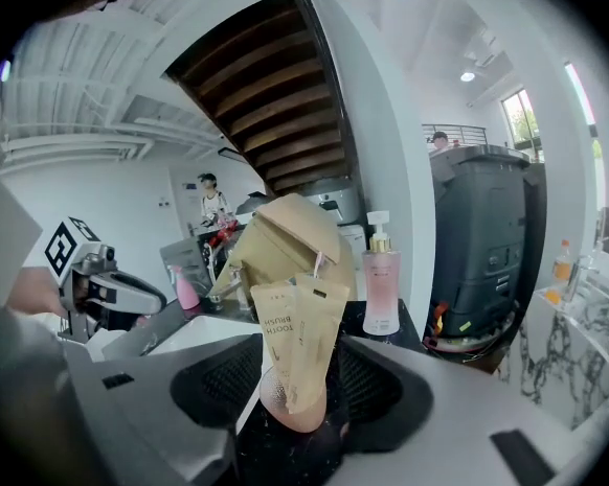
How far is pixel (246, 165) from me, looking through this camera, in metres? 3.186 m.
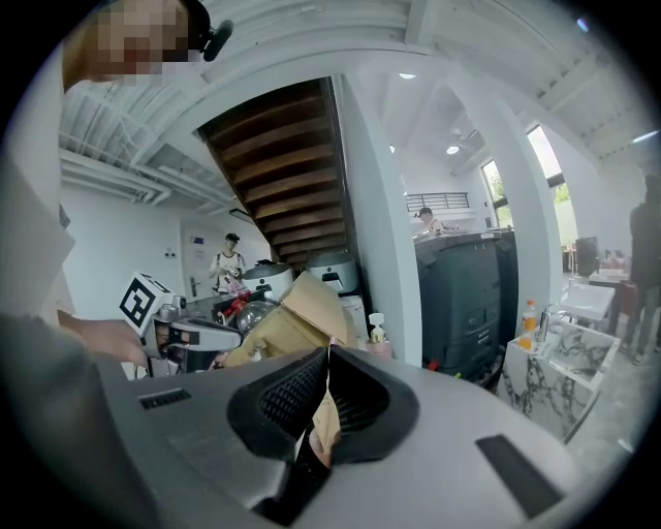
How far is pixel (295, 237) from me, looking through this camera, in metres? 2.266 m.
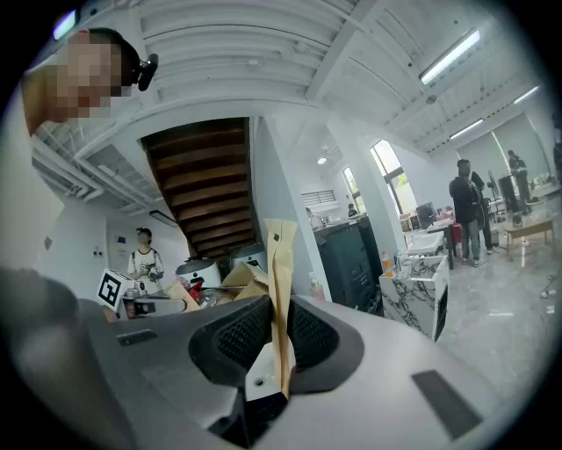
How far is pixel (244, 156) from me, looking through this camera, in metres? 1.592 m.
